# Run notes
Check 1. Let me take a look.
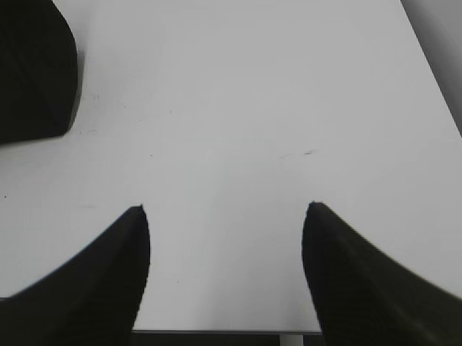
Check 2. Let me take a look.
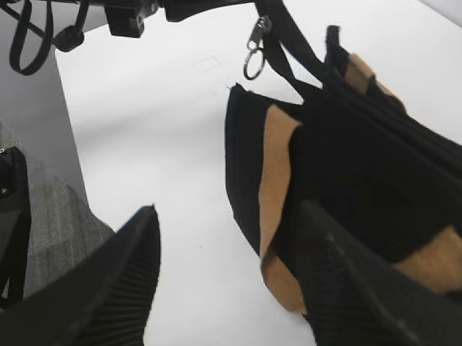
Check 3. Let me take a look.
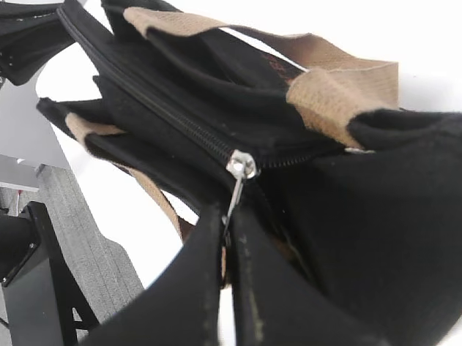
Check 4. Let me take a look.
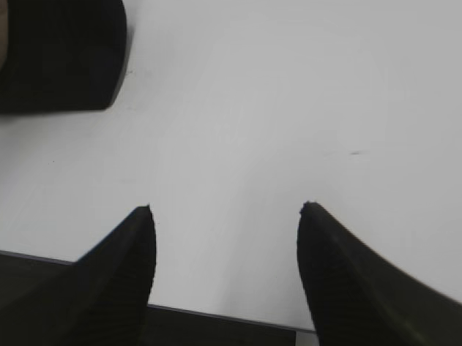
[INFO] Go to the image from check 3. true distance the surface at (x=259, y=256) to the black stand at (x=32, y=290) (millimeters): 577
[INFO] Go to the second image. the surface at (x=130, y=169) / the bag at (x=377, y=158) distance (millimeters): 353
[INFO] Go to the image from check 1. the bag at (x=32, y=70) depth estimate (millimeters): 352
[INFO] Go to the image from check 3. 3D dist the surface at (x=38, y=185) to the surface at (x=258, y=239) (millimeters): 2173
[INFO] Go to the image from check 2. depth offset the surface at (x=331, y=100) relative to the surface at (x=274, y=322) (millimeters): -118
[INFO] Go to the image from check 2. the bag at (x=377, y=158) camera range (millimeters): 204
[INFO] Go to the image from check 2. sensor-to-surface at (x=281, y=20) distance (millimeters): 241
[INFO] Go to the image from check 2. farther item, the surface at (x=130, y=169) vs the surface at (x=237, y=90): surface at (x=130, y=169)
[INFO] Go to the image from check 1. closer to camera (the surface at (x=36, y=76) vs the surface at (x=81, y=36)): surface at (x=36, y=76)
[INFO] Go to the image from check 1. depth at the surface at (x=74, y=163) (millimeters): 394
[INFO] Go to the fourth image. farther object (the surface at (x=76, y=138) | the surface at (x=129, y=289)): surface at (x=76, y=138)
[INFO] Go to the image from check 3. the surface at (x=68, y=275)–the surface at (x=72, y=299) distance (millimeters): 35
